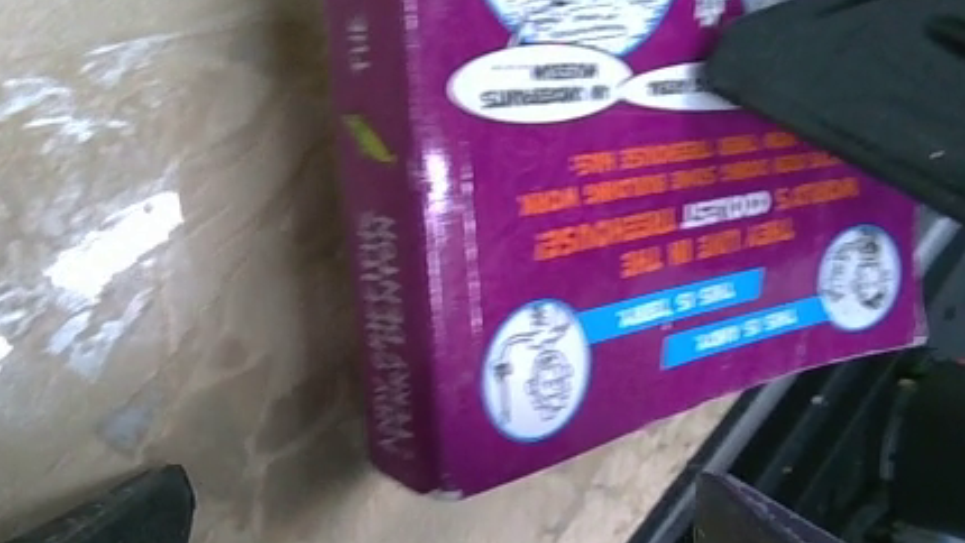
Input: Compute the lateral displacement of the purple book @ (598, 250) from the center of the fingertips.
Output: right 2.7 cm
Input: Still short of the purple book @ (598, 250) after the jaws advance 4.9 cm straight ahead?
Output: no
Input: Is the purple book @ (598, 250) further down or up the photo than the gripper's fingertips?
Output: up
